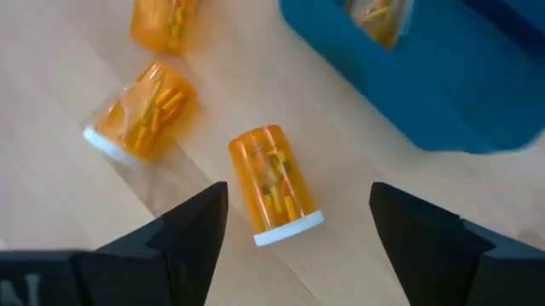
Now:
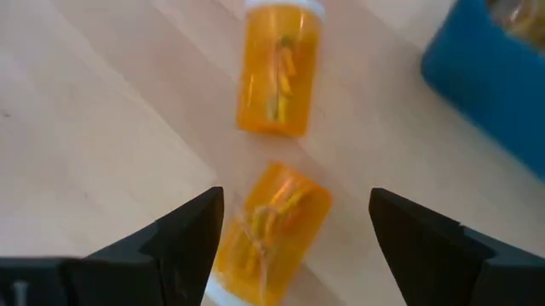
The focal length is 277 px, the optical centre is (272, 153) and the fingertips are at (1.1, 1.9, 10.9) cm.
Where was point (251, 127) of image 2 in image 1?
[139, 35]
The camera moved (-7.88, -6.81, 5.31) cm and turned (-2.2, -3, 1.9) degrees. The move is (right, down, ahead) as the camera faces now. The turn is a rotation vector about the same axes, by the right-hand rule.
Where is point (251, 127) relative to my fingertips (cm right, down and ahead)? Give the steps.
Match in image 1: (139, 35)
Lens distortion: small
Without the rotation = (139, 35) rotated by (2.2, 3, -1.9) degrees = (150, 29)
Shift in x = 150 - 251 = -101 px
Pixels from centre = 150 - 272 = -122 px
Depth = (focal length * move right - pixels from centre * move ahead) / shift = (277 * (-7.88) - (-122) * 5.31) / (-101) = (-2182.76 - (-647.82)) / (-101) = -1534.94 / (-101) = 15.2 cm
Right of the camera = (x - centre x) * depth / focal length = (251 - 272) * 15.2 / 277 = -1.2 cm
Down from the camera = (y - centre y) * depth / focal length = (127 - 153) * 15.2 / 277 = -1.4 cm
From the fingertips = (right, down, depth) - fingertips = (-1.2, -1.4, 15.2) - (1.1, 1.9, 10.9) = (-2.3, -3.3, 4.3) cm
Would closing now pinch that exact spot? no
